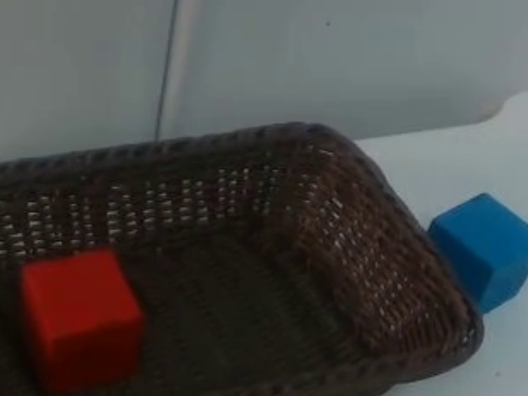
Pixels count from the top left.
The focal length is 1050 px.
I'm curious how wide the red cube at pixel <84, 321> is. The red cube at pixel <84, 321>: about 0.057 m.
Determine whether the red cube at pixel <84, 321> or the blue cube at pixel <492, 249> is closer to the camera. That would be the red cube.
